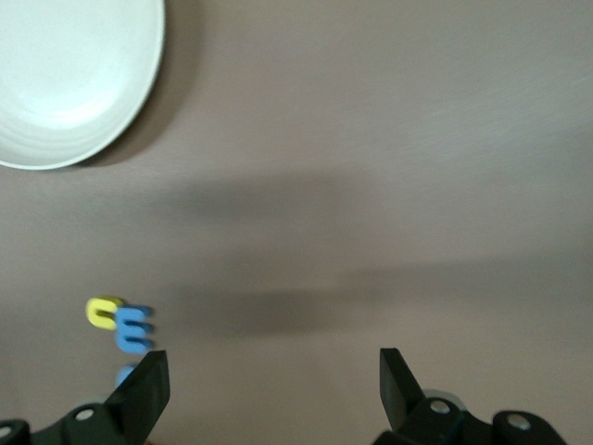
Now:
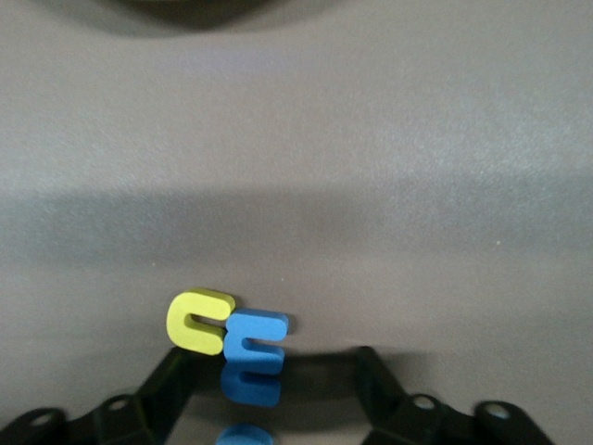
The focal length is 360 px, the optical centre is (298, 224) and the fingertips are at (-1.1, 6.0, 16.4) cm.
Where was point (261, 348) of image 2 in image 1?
[135, 324]
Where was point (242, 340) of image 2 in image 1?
[124, 321]
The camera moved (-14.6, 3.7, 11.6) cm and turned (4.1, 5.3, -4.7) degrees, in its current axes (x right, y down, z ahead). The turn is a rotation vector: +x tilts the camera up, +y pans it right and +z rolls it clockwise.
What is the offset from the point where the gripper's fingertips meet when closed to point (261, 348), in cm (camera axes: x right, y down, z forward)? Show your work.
Match in image 1: (135, 324)
Lens distortion: small
Without the rotation = (135, 324) rotated by (-4.1, -5.3, 4.7) degrees = (79, 342)
Shift in x = 79 − 261 = -182 px
Pixels from centre = 79 − 298 = -219 px
Depth = (focal length × move right − pixels from centre × move ahead) / shift = (360 × (-14.6) − (-219) × 11.6) / (-182) = (-5256 − (-2540.4)) / (-182) = -2715.6 / (-182) = 14.9 cm
Right of the camera = (x − centre x) × depth / focal length = (261 − 298) × 14.9 / 360 = -1.5 cm
Down from the camera = (y − centre y) × depth / focal length = (348 − 224) × 14.9 / 360 = 5.1 cm
From the fingertips = (right, down, depth) − fingertips = (-1.5, 5.1, 14.9) − (-1.1, 6.0, 16.4) = (-0.4, -0.9, -1.5) cm
Would closing now pinch that exact spot? yes
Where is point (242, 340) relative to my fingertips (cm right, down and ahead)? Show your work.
Match in image 1: (124, 321)
Lens distortion: small
Without the rotation = (124, 321) rotated by (-4.1, -5.3, 4.7) degrees = (67, 338)
Shift in x = 67 − 242 = -175 px
Pixels from centre = 67 − 298 = -231 px
Depth = (focal length × move right − pixels from centre × move ahead) / shift = (360 × (-14.6) − (-231) × 11.6) / (-175) = (-5256 − (-2679.6)) / (-175) = -2576.4 / (-175) = 14.7 cm
Right of the camera = (x − centre x) × depth / focal length = (242 − 298) × 14.7 / 360 = -2.3 cm
Down from the camera = (y − centre y) × depth / focal length = (340 − 224) × 14.7 / 360 = 4.7 cm
From the fingertips = (right, down, depth) − fingertips = (-2.3, 4.7, 14.7) − (-1.1, 6.0, 16.4) = (-1.2, -1.3, -1.7) cm
Would closing now pinch that exact spot? maybe
